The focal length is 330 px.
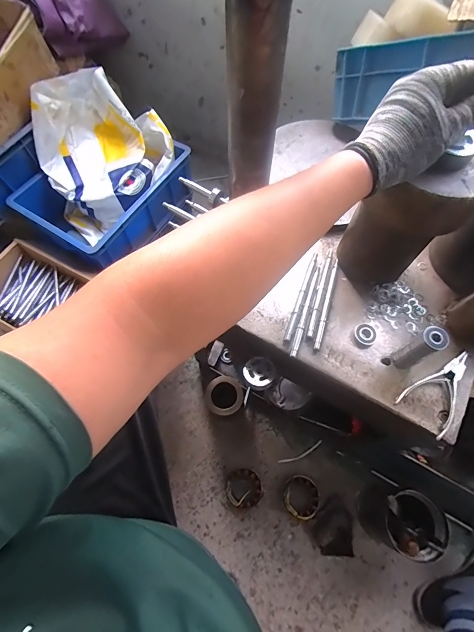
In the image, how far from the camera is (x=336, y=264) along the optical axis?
553 millimetres

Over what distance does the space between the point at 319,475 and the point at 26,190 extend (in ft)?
3.342

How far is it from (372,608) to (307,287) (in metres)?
0.722

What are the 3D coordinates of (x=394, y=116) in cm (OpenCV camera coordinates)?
(14.8, -18.8, 30.6)

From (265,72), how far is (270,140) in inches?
3.79

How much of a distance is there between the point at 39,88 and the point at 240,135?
2.022 ft

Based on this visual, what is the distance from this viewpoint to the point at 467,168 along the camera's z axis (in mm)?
361

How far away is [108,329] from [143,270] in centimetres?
4.5

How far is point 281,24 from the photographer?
312 mm

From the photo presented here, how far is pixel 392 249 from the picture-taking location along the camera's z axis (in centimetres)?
47.7

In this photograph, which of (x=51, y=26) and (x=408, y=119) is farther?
(x=51, y=26)

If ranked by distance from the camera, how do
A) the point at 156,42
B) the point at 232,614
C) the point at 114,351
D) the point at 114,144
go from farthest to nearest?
the point at 156,42
the point at 114,144
the point at 232,614
the point at 114,351

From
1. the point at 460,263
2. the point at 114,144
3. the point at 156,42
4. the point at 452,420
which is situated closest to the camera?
the point at 452,420

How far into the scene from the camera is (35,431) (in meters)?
0.188

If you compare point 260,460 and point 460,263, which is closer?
point 460,263

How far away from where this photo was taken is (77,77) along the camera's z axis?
0.795 meters

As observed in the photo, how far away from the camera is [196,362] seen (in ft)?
3.099

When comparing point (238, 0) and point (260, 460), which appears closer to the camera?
point (238, 0)

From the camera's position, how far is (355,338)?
0.511 meters

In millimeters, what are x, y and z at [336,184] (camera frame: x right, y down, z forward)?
(88, -117, 293)

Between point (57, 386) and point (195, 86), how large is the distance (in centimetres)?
120.1

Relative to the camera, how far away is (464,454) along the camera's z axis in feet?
2.104

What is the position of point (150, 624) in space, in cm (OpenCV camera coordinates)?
(-7.4, 26.2, 29.8)
